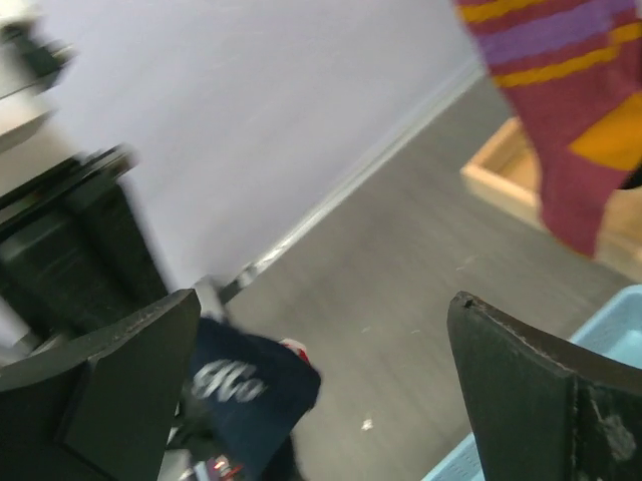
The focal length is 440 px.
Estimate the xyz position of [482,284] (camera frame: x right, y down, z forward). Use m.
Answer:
(0.201, 0.055, 0.537)

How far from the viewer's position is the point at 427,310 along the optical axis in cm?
55.6

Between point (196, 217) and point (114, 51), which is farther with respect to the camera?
point (196, 217)

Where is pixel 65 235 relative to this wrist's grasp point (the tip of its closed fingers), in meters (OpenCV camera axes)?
(-0.101, -0.022, 0.024)

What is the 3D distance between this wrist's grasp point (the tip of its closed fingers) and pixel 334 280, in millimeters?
511

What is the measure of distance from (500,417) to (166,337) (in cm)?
8.9

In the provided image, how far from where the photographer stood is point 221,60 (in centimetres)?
60.6

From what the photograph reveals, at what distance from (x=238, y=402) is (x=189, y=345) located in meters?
0.07

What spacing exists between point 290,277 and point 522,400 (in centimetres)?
62.5

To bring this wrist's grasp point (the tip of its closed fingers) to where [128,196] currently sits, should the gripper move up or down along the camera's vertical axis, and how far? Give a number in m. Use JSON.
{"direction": "up", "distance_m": 0.039}

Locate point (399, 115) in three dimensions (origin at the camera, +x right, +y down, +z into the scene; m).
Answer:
(0.146, -0.231, 0.802)

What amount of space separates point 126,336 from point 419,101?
2.603 feet

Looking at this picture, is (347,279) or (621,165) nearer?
(621,165)

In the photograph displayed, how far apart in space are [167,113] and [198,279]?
315 millimetres

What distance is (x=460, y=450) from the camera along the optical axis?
380mm

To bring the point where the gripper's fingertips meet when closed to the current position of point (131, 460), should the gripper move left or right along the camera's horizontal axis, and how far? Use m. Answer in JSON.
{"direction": "left", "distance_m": 0.043}

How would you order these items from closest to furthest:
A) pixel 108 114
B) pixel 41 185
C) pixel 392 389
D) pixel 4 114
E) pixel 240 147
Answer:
pixel 4 114 → pixel 41 185 → pixel 392 389 → pixel 108 114 → pixel 240 147

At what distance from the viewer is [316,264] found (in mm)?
693

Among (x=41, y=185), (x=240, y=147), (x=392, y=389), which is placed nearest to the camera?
(x=41, y=185)

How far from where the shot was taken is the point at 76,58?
1.731 feet

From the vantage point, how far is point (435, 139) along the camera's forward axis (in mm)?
700

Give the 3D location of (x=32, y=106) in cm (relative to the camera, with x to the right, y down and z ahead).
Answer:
(-9.3, -4.3, 14.0)

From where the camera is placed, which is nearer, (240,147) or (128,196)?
(128,196)

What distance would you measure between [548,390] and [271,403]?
139 mm

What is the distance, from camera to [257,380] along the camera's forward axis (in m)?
0.20

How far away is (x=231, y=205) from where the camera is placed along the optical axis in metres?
0.75

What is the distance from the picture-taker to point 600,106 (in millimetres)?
315
